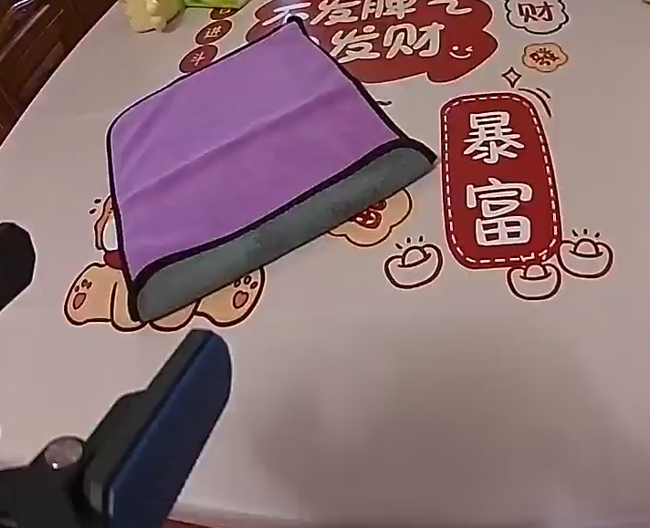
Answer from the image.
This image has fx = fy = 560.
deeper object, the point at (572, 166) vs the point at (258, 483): point at (572, 166)
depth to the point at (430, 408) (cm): 36.0
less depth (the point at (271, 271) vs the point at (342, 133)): point at (271, 271)
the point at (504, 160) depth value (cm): 46.7
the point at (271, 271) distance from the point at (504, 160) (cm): 22.4
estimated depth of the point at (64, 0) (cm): 169.2
